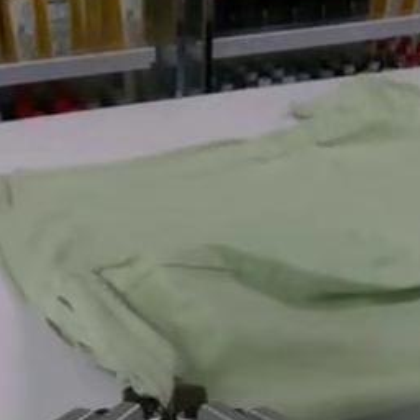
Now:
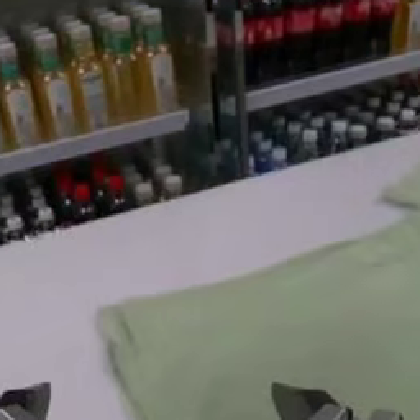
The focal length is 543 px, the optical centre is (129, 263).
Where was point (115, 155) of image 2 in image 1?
[81, 90]
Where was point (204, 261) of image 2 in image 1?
[114, 160]
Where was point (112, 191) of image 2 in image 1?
hidden
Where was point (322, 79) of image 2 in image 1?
[295, 34]
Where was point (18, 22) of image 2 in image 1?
out of view
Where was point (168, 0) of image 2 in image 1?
out of view
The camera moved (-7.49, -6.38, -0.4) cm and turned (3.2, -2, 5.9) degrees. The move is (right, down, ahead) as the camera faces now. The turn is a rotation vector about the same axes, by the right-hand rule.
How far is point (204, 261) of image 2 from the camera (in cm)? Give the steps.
In image 1: (114, 160)
Lens distortion: small
With the camera's turn undone = (114, 160) rotated by (-3.2, 2, -5.9) degrees = (124, 192)
Disparity in x = 124 − 204 = -80 px
Pixels from centre = 124 − 129 = -5 px
Depth = (focal length × move right − pixels from centre × move ahead) / disparity = (543 × (-7.49) − (-5) × (-0.4)) / (-80) = (-4067.07 − 2) / (-80) = -4069.07 / (-80) = 50.9 cm
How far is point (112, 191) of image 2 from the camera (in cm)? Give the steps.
In image 1: hidden, so can't triangulate
Depth ≈ 116.2 cm
